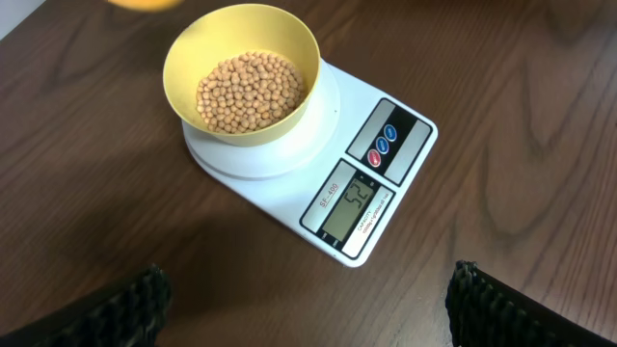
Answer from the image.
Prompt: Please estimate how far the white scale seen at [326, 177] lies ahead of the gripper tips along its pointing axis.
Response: roughly 16.5 centimetres

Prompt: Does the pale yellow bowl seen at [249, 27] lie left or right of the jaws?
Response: left

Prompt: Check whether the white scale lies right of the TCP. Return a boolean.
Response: true

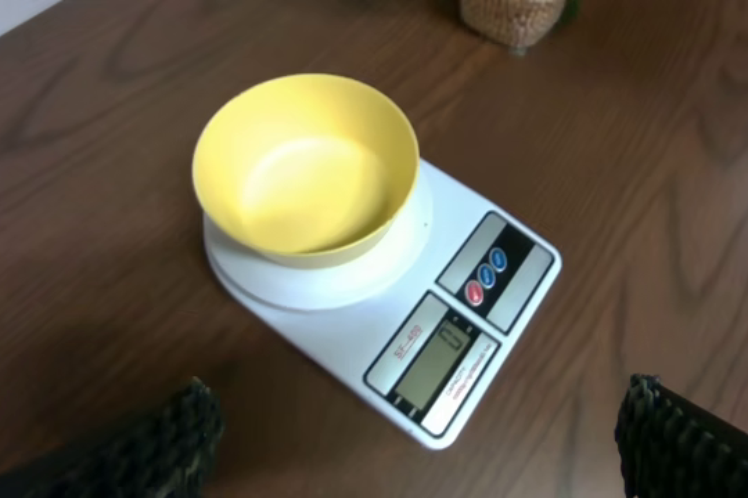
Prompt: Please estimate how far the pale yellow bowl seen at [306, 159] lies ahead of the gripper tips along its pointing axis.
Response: roughly 21.2 centimetres

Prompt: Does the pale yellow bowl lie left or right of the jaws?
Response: left

